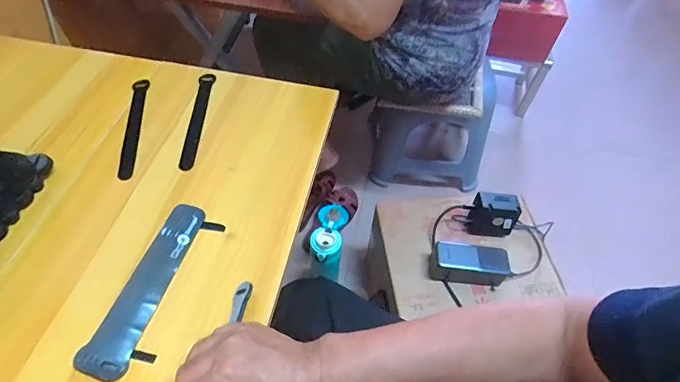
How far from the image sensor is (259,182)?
1.829ft

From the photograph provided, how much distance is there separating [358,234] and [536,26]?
0.753 m

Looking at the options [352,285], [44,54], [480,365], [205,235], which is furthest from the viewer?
[352,285]

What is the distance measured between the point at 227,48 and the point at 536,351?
861mm

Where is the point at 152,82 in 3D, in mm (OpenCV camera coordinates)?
(-292, -168, 662)

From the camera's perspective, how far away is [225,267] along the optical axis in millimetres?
475

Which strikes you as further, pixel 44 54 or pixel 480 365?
pixel 44 54

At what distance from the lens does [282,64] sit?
98.1 centimetres

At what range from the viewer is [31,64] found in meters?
0.658

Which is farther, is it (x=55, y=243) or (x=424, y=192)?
(x=424, y=192)

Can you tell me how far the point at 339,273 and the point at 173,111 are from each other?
548 mm

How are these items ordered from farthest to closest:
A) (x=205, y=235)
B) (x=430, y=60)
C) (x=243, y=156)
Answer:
(x=430, y=60) → (x=243, y=156) → (x=205, y=235)

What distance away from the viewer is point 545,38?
1165mm

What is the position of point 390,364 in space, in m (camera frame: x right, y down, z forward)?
(0.043, 0.149, 0.366)

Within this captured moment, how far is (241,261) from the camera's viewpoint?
1.572 feet

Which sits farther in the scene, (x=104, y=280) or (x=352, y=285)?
(x=352, y=285)

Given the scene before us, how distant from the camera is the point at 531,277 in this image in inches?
31.02

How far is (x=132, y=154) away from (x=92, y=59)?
0.688 ft

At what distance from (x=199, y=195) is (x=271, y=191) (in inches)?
3.53

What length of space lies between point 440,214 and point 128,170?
576 millimetres

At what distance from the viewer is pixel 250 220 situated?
0.517m

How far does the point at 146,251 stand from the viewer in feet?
1.572

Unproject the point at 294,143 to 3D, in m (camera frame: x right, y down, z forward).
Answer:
(-0.065, -0.068, 0.608)
